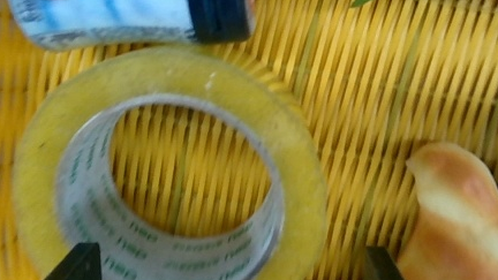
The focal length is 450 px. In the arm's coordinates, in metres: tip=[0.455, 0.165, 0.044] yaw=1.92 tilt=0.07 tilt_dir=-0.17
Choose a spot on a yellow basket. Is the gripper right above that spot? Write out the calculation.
Yellow basket: pixel (466, 68)
Going straight down, the gripper lands at: (245, 202)
Offset right in the picture: about 0.098 m
Offset up in the picture: about 0.062 m
Picture right, in the arm's axes = (cos(yaw), sin(yaw)) = (cos(1.92), sin(1.92)) = (-0.342, 0.940)
Picture up, in the arm's axes = (-sin(yaw), cos(yaw)) = (-0.940, -0.342)
Move = offset right * picture right + offset up * picture up = 0.098 * (-0.342, 0.940) + 0.062 * (-0.940, -0.342) = (-0.092, 0.071) m
Goal = tip + move = (0.455, 0.165) + (-0.092, 0.071) = (0.363, 0.236) m
Distance to move = sqrt((-0.092)^2 + 0.071^2) = 0.116 m
Lined up (within 0.02 m)? 0.116 >= 0.02, so no
